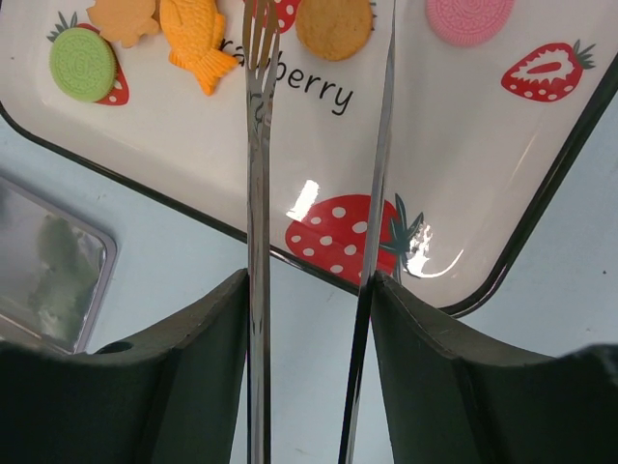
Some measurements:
The correct sideways move for the gripper to line up with the round tan cookie at (334, 27) is to the right.
The fish-shaped orange biscuit at (195, 39), when compared with the round tan cookie at (334, 27) in the photo, sits on the left.
from the camera's view, the round tan cookie at (334, 27) is, relative to the tray at (463, 174), on the left.
In this shot, the vertical image direction of the tray at (463, 174) with respect to the fish-shaped orange biscuit at (195, 39) is down.
